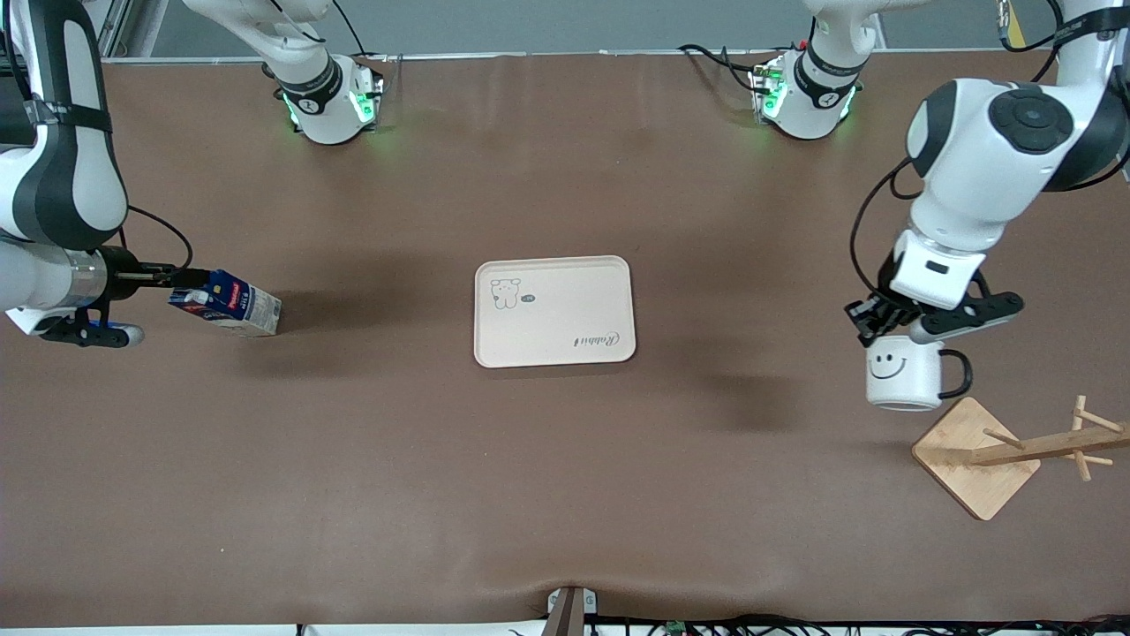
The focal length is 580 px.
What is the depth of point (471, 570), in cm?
97.5
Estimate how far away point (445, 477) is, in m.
1.03
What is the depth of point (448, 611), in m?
0.95
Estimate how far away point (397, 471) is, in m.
1.04
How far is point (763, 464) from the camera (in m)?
1.02
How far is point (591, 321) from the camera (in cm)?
112.4
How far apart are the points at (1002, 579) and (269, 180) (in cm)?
156.2
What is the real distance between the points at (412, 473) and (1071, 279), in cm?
131.4
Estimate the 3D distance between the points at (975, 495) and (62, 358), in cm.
168.9
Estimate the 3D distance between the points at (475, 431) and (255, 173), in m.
0.75
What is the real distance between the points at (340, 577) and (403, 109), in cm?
96.5
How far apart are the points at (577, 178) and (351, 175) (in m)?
0.49
